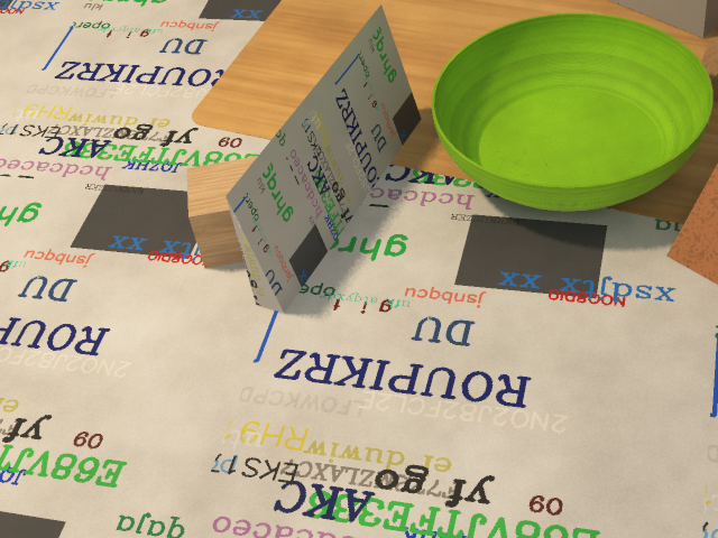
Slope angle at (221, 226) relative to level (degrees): 90
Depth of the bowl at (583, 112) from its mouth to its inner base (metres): 0.032
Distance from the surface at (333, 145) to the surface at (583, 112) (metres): 0.132
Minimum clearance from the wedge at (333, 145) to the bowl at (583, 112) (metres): 0.022
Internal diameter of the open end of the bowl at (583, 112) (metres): 0.126
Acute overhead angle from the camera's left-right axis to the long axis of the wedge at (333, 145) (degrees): 62
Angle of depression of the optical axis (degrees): 46
